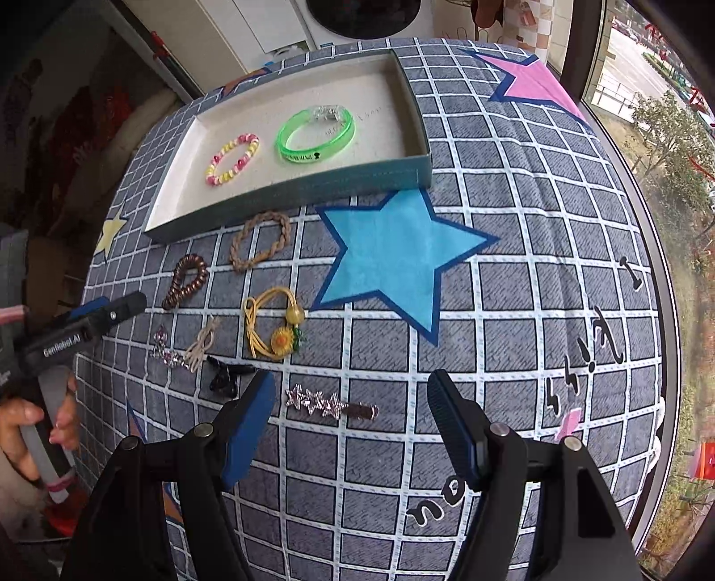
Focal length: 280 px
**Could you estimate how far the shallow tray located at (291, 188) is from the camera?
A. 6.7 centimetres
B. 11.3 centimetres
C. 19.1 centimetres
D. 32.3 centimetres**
C

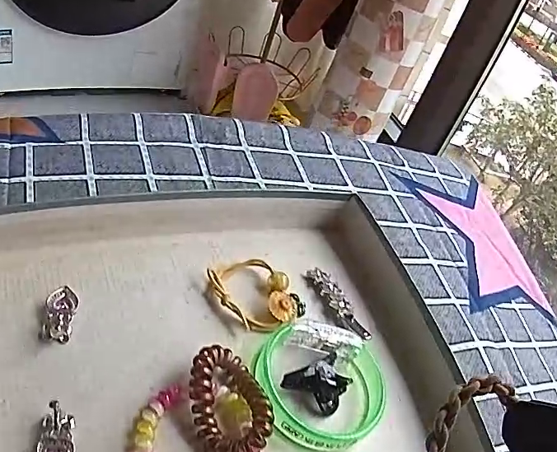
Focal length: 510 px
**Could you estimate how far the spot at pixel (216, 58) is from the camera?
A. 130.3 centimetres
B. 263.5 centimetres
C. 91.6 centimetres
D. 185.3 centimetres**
A

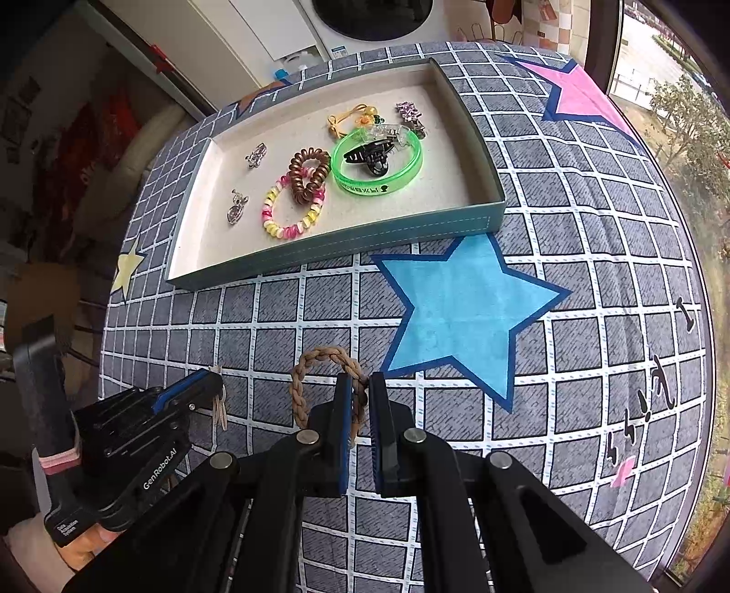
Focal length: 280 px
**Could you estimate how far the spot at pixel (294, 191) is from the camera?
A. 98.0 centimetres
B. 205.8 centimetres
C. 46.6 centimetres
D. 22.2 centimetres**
D

